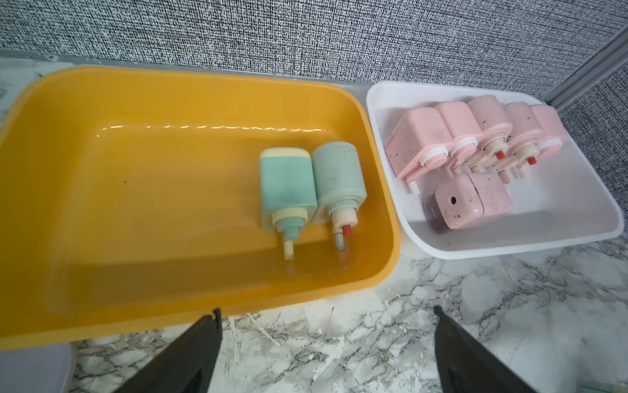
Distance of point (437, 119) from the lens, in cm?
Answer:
29.4
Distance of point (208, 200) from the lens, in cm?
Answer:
27.4
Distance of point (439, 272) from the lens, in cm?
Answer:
28.5
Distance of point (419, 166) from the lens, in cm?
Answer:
30.7
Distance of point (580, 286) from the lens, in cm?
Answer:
31.4
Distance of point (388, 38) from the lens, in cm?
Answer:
40.2
